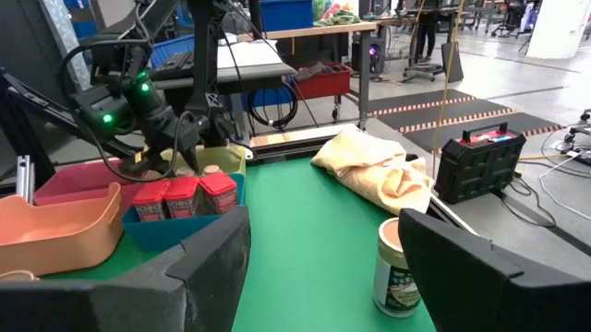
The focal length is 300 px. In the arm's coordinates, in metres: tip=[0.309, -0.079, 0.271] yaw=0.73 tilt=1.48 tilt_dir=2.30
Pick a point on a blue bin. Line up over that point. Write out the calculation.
Blue bin: pixel (176, 226)
Spot straight below the gripper: below the image
Error right in the image ≈ -0.211 m
Error up in the image ≈ 0.285 m
Image right, in the arm's axes = (cos(yaw), sin(yaw)) = (cos(0.73), sin(0.73)) = (0.745, 0.667)
Image up, in the arm's axes = (-sin(yaw), cos(yaw)) = (-0.667, 0.745)
Move = error right × image right + error up × image up = -0.211 × (0.745, 0.667) + 0.285 × (-0.667, 0.745) = (-0.347, 0.072) m
New position = tip + move = (0.309, -0.079) + (-0.347, 0.072) = (-0.038, -0.007) m
Length of the move = √((-0.347)² + 0.072²) = 0.354 m
Lined up before the move (within 0.02 m)? 0.354 ≥ 0.02, so no
